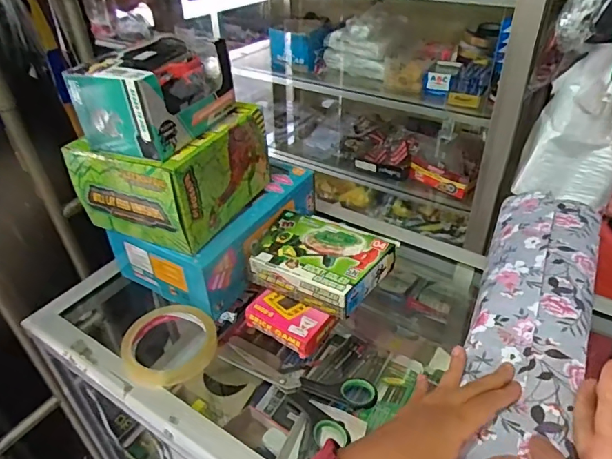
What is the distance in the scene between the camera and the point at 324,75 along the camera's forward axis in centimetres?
119.2

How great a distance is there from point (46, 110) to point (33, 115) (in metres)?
0.02

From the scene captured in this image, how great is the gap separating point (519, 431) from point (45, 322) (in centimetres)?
47.8

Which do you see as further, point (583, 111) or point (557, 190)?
point (557, 190)

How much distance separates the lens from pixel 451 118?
3.071ft

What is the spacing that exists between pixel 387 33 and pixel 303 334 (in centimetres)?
85.0

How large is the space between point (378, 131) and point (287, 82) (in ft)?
2.51

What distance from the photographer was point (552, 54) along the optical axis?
77.7 cm

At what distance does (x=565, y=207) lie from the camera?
560mm

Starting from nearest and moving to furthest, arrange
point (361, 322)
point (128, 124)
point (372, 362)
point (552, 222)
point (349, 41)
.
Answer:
point (128, 124) < point (552, 222) < point (372, 362) < point (349, 41) < point (361, 322)

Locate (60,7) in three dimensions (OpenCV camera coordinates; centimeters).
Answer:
(-30.5, -27.5, 56.7)

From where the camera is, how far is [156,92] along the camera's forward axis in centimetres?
38.8

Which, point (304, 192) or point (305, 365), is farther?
point (305, 365)

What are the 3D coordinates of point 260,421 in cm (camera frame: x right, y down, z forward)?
(-6.2, 26.3, 62.4)

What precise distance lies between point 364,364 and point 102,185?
1.470 ft

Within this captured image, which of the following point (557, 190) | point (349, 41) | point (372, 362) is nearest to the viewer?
point (372, 362)

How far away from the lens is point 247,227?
20.22 inches

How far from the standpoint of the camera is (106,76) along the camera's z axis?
0.39m

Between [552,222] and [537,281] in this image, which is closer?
[537,281]

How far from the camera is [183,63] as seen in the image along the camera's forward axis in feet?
1.53

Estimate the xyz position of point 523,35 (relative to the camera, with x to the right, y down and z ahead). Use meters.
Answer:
(0.361, -0.322, 0.758)

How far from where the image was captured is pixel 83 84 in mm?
399

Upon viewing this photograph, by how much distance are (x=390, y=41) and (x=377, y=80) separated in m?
0.09
